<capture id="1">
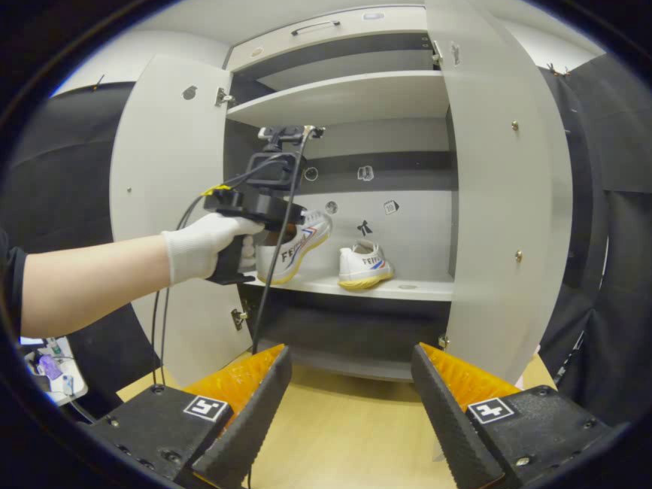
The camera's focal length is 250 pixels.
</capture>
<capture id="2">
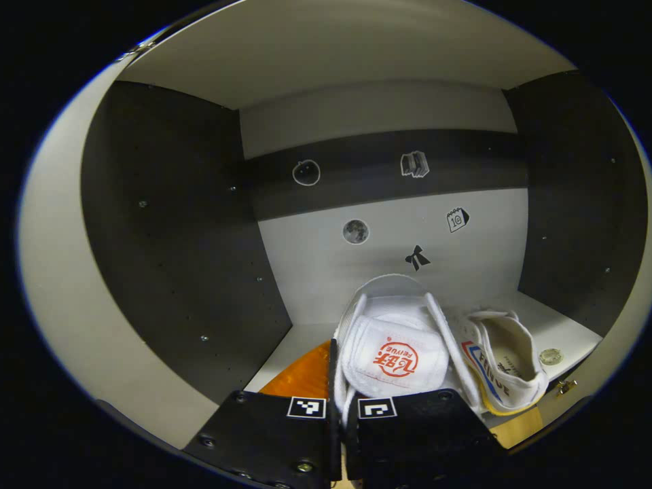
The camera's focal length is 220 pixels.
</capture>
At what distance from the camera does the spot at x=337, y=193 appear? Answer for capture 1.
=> 0.684 meters.
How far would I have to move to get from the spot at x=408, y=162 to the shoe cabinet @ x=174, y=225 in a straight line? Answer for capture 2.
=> 0.303 meters.
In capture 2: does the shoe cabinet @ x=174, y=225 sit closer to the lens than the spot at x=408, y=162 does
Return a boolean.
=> True
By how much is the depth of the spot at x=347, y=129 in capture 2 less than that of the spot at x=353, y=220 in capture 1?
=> 0.414 meters.
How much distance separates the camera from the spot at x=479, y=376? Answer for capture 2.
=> 0.123 meters.
